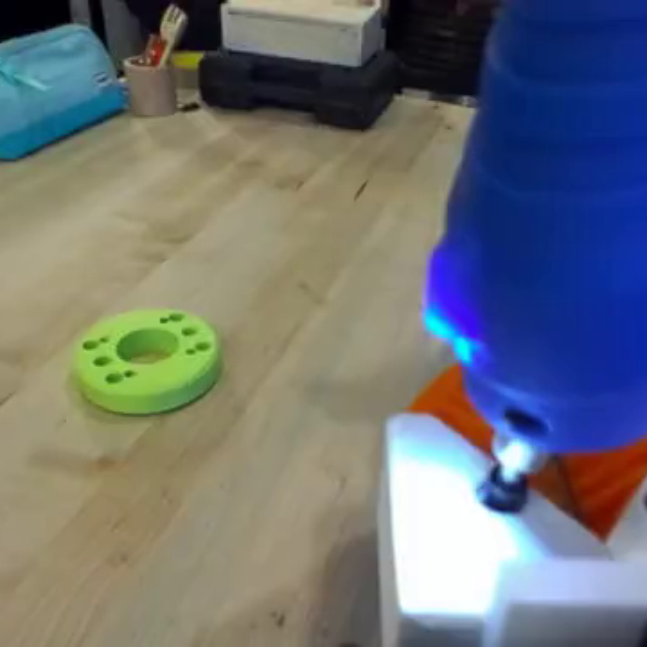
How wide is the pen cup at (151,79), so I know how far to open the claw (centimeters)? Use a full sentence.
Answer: The real-world width of the pen cup at (151,79) is close to 5.3 cm.
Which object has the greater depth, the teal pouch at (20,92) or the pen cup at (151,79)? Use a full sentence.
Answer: Comparing how far the teal pouch at (20,92) and the pen cup at (151,79) are from the camera, the farther is the pen cup.
